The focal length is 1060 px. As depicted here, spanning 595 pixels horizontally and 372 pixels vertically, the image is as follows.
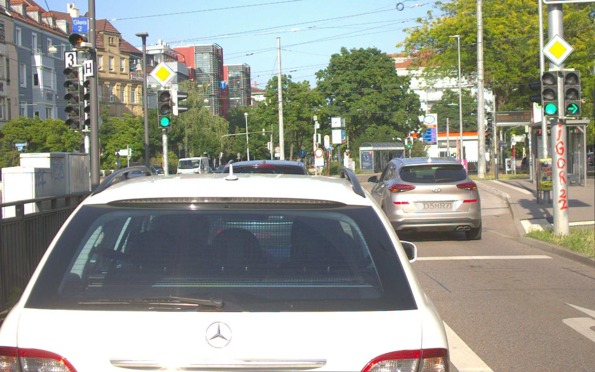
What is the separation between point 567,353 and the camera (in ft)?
28.9

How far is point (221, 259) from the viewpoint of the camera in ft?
11.9

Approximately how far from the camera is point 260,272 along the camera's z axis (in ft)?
12.1

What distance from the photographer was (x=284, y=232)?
12.7 ft

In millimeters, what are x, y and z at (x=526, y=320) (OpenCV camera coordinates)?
(2289, 1362, 10520)

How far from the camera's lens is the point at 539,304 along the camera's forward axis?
11.5 metres

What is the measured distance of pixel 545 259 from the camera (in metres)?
16.8

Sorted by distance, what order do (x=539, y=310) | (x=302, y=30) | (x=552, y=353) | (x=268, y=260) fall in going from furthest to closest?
(x=302, y=30) → (x=539, y=310) → (x=552, y=353) → (x=268, y=260)

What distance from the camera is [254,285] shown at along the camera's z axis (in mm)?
3601

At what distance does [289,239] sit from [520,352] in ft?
18.6

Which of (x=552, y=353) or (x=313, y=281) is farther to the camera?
(x=552, y=353)

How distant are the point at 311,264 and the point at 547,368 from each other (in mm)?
4923

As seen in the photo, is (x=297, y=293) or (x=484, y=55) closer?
(x=297, y=293)

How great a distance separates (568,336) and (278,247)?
6.45 m

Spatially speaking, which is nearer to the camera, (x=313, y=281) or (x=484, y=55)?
(x=313, y=281)

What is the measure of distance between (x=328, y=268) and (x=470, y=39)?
6561 centimetres

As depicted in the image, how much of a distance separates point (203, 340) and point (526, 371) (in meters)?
4.94

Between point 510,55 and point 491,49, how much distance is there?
9.65 ft

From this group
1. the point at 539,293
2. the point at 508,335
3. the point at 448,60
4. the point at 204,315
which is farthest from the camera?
the point at 448,60

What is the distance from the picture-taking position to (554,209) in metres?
27.5

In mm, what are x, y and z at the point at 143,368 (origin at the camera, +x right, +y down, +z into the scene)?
(-499, 610, 3496)

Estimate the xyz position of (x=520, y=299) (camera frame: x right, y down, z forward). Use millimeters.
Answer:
(2545, 1316, 12019)

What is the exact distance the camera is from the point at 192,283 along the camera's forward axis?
382 centimetres
